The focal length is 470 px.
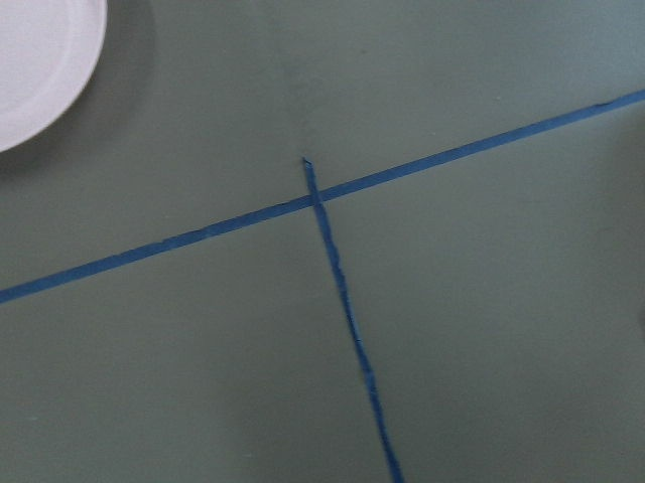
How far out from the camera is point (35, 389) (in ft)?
1.210

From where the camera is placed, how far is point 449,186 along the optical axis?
16.89 inches

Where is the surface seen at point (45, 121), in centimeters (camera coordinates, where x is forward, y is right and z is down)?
(36.1, -21.4, -9.5)

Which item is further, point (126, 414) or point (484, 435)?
point (484, 435)

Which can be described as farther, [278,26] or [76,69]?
[278,26]

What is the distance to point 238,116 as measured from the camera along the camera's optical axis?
15.53 inches

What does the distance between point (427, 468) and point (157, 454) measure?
0.774 feet

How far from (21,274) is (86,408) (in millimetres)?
118

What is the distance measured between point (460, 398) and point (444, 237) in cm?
14.9

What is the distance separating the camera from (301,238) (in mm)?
404

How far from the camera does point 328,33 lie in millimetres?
409

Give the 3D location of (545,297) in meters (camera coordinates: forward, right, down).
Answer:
(0.445, 0.212, 0.051)

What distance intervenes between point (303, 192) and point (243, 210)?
0.054 meters

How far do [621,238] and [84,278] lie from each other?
1.619 ft

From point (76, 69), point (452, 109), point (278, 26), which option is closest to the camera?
point (76, 69)

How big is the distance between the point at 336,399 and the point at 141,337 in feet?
0.565

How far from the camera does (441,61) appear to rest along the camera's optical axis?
1.405 feet

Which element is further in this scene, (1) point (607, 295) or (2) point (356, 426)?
(1) point (607, 295)

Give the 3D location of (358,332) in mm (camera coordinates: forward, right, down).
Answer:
(413, 31, 78)

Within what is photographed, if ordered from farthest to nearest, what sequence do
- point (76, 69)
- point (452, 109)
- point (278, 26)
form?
1. point (452, 109)
2. point (278, 26)
3. point (76, 69)

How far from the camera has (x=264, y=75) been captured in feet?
1.308

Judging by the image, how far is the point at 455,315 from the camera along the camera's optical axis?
0.429m

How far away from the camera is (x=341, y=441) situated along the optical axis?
16.11 inches
